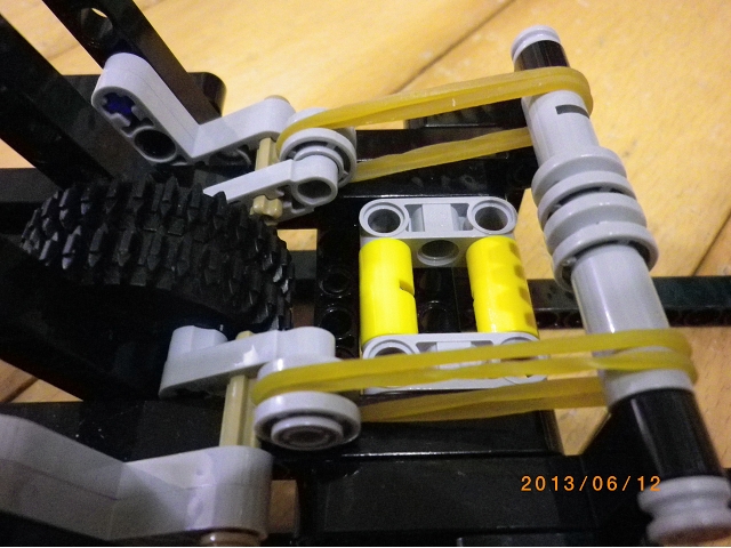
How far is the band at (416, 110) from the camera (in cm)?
8.6
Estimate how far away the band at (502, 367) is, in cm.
6.1
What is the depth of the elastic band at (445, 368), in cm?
6.1
